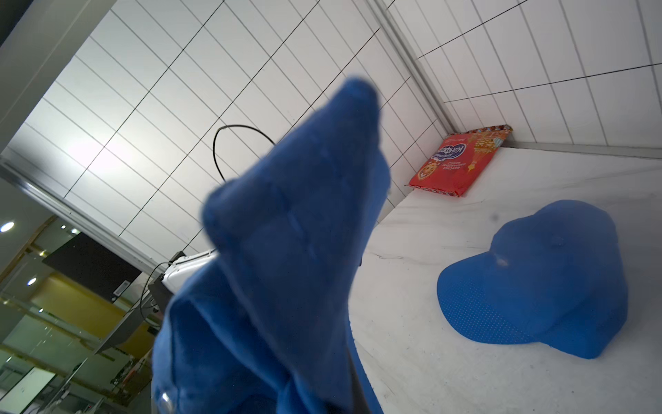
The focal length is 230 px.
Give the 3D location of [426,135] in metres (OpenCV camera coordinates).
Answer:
(0.376, -0.238, 0.827)

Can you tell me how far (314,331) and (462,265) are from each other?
0.514m

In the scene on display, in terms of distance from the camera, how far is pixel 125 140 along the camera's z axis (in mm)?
660

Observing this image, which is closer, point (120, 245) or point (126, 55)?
point (126, 55)

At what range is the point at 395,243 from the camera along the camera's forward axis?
27.96 inches

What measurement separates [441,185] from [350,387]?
2.340ft

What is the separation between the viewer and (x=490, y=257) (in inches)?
15.01

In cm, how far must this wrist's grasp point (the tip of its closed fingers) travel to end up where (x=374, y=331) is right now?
53.2

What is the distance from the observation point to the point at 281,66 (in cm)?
68.6

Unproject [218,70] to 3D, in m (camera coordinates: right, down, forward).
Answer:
(-0.294, -0.361, 0.659)

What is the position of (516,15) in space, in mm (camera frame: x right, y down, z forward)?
(362, -331, 429)

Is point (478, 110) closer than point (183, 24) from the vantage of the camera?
No

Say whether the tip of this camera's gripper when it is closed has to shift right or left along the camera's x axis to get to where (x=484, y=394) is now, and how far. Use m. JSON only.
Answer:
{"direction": "right", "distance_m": 0.243}

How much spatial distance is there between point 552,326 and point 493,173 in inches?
16.08

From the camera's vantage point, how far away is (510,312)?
35.2 cm

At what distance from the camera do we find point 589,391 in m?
0.280

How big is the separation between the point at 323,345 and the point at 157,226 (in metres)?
0.856

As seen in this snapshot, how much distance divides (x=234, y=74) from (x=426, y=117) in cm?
63.6

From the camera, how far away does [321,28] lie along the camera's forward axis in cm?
68.0

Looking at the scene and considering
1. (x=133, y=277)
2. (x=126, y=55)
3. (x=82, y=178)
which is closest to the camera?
(x=126, y=55)

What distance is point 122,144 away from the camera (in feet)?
2.167

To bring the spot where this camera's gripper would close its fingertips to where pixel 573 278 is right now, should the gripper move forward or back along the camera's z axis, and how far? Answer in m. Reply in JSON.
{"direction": "forward", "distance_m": 0.198}

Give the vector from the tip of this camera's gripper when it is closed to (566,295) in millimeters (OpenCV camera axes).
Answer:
(309, 53, 196)

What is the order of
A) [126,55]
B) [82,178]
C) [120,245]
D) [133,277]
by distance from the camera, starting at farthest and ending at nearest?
[133,277], [120,245], [82,178], [126,55]

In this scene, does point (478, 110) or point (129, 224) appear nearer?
point (478, 110)

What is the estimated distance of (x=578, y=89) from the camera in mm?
434

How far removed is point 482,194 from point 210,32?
0.826m
